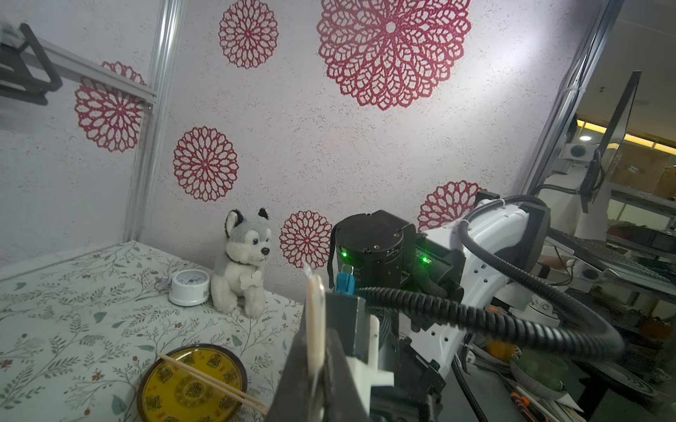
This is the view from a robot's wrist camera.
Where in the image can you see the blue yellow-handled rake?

This photo doesn't show any blue yellow-handled rake.

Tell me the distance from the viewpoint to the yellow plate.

34 centimeters

